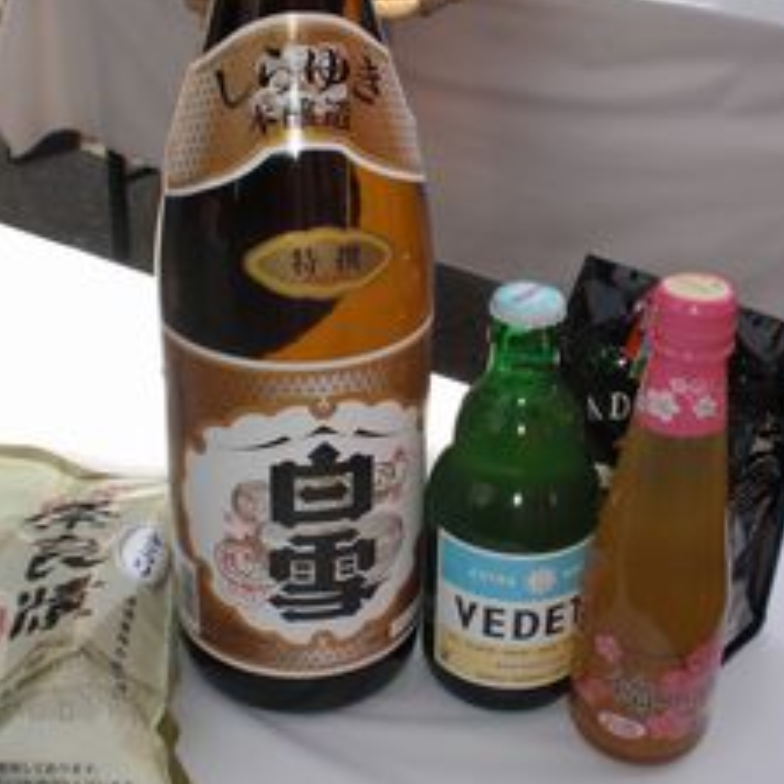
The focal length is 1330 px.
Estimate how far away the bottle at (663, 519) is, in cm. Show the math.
Edges: (709, 275), (629, 762)
Actual size ≈ 18.8 cm
Size in pixels = sqrt((709 - 629)^2 + (762 - 275)^2) = 494 px
Depth = focal length * actual size / size in pixels = 1330 * 18.8 / 494 = 50.6 cm
